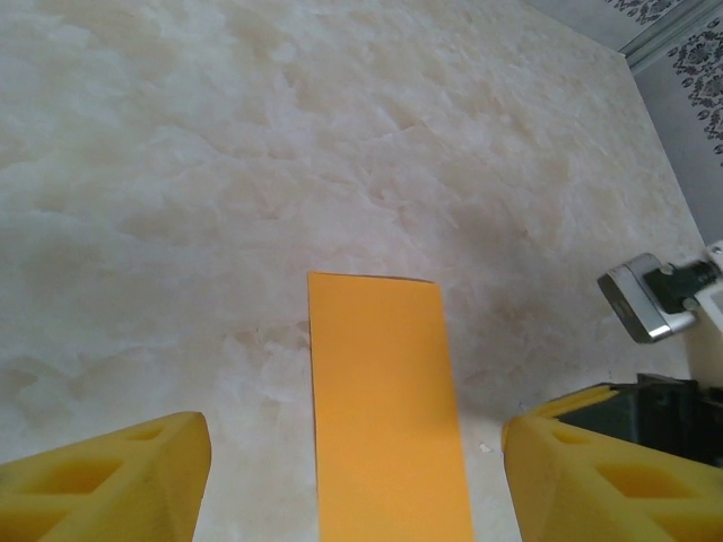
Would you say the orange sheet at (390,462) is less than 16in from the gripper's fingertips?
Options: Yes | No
Yes
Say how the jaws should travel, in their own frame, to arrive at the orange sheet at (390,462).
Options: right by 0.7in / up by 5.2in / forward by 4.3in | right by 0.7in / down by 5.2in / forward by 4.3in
right by 0.7in / down by 5.2in / forward by 4.3in
